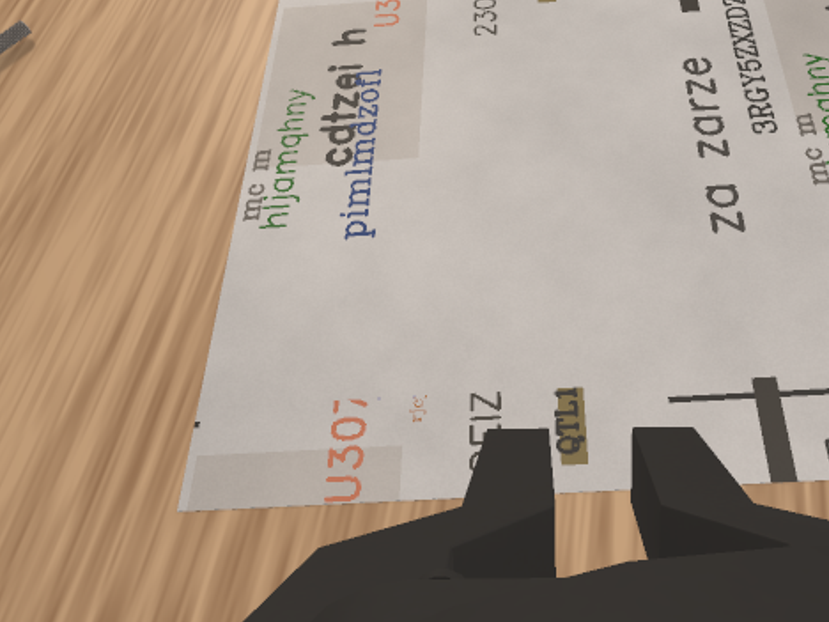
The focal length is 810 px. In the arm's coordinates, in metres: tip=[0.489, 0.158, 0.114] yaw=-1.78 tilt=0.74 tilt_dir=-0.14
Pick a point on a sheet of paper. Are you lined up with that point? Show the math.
Sheet of paper: pixel (663, 229)
Spot straight below the gripper: (590, 581)
Gap right in the picture ~ 0.028 m
Gap up in the picture ~ 0.106 m
Picture right, in the arm's axes = (cos(yaw), sin(yaw)) = (cos(-1.78), sin(-1.78)) = (-0.208, -0.978)
Picture up, in the arm's axes = (-sin(yaw), cos(yaw)) = (0.978, -0.208)
Move = gap right * picture right + gap up * picture up = 0.028 * (-0.208, -0.978) + 0.106 * (0.978, -0.208) = (0.098, -0.049) m
Goal = tip + move = (0.489, 0.158) + (0.098, -0.049) = (0.587, 0.109) m
Length of the move = sqrt(0.098**2 + (-0.049)**2) = 0.110 m
Lined up (within 0.02 m)? 0.110 >= 0.02, so no
